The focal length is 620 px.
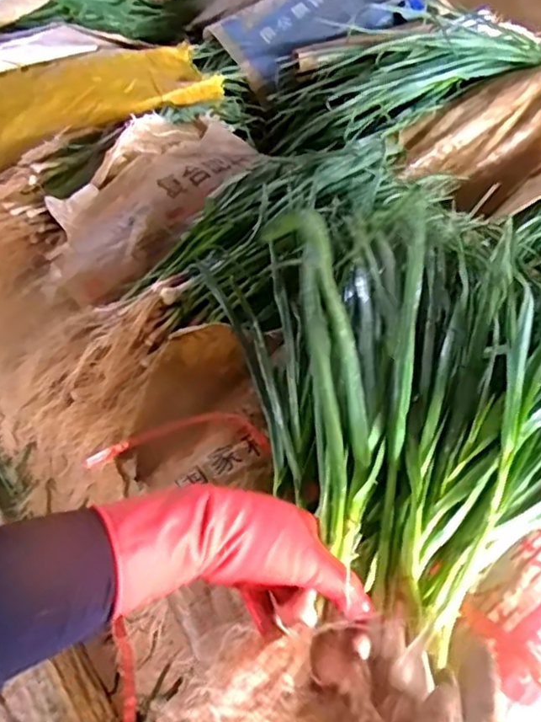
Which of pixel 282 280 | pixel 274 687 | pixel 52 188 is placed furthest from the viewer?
pixel 52 188

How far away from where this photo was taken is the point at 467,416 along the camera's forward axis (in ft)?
1.681

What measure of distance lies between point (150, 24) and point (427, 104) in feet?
2.529

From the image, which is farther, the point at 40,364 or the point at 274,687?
the point at 40,364

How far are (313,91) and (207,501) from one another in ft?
3.480

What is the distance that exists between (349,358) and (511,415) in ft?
0.433

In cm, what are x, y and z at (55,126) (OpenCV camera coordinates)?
(-39.1, -42.5, 108.5)

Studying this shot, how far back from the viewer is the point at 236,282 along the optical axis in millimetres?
795

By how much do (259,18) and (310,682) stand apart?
1.352m

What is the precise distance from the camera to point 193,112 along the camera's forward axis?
45.93 inches

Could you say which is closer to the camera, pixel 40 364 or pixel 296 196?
pixel 40 364

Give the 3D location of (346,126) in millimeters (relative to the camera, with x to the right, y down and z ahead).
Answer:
(148, -459, 1191)

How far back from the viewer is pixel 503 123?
117.3 cm

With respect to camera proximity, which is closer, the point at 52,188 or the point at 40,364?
the point at 40,364

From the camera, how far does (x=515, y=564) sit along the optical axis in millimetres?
532

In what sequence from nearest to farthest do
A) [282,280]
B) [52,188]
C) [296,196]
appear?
[282,280] → [296,196] → [52,188]

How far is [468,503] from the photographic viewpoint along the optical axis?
483 mm

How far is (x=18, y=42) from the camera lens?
1.171 metres

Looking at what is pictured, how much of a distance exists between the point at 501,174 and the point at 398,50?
1.086 ft

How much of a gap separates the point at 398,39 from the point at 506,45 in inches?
9.06

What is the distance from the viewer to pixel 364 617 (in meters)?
0.419

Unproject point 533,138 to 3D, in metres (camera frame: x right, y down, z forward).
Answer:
(0.497, -0.422, 1.167)

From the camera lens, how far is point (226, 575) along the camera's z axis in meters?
0.408
